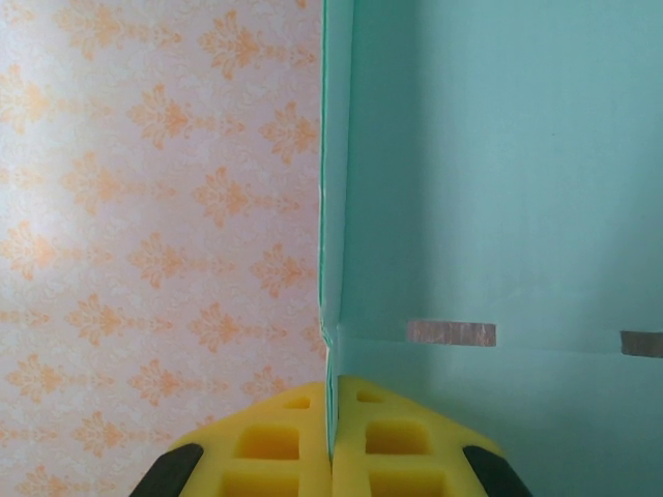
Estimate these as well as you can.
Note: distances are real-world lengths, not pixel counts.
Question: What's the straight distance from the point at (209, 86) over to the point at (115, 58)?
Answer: 8.5 centimetres.

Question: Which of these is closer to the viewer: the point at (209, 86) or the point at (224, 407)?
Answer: The point at (209, 86).

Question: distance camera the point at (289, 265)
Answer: 43.6 centimetres.

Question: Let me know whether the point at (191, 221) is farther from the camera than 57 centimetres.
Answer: No.

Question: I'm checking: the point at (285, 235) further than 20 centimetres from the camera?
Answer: Yes.

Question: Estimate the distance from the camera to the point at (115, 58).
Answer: 36.6 centimetres.

